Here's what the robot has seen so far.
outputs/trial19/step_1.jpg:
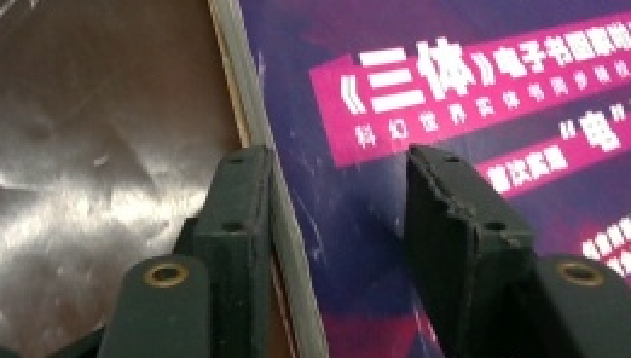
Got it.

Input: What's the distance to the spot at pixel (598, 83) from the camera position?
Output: In this image, the depth of the spot at pixel (598, 83) is roughly 160 mm.
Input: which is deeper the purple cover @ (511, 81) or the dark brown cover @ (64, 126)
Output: Seen from the camera, of the purple cover @ (511, 81) and the dark brown cover @ (64, 126) the further one is the purple cover.
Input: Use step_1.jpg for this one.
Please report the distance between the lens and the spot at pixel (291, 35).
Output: The spot at pixel (291, 35) lies at roughly 113 mm from the camera.
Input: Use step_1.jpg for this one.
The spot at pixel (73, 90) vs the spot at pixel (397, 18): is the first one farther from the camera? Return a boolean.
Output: false
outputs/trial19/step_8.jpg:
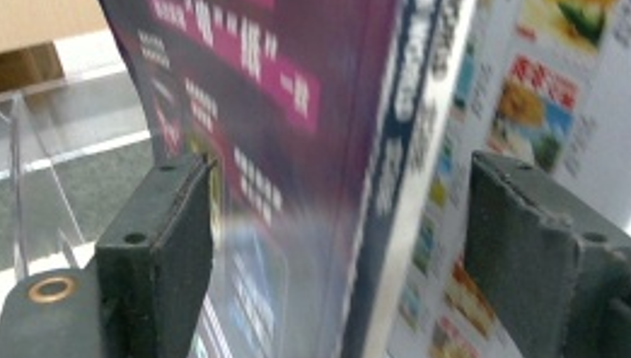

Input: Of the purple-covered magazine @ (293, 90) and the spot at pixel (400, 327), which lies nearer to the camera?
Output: Of the purple-covered magazine @ (293, 90) and the spot at pixel (400, 327), the one in front from the camera's view is the purple-covered magazine @ (293, 90).
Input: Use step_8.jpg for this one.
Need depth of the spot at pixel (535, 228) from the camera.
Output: The camera sees the spot at pixel (535, 228) at a depth of 85 mm.
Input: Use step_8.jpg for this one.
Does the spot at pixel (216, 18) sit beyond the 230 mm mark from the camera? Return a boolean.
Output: false
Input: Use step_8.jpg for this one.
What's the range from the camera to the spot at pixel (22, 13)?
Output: Along the camera's viewing axis, the spot at pixel (22, 13) is 1259 mm out.
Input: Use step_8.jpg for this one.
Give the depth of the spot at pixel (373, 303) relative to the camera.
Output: In camera coordinates, the spot at pixel (373, 303) has a depth of 96 mm.
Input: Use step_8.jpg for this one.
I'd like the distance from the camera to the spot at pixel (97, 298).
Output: By my estimate, the spot at pixel (97, 298) is 65 mm from the camera.
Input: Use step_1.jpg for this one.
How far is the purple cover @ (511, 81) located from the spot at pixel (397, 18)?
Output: Taking depth into account, the purple cover @ (511, 81) and the spot at pixel (397, 18) are 36 mm apart.
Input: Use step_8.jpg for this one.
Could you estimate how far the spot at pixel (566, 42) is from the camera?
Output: By my estimate, the spot at pixel (566, 42) is 124 mm from the camera.
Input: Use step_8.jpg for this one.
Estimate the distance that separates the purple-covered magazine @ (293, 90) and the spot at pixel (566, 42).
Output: Taking depth into account, the purple-covered magazine @ (293, 90) and the spot at pixel (566, 42) are 70 mm apart.
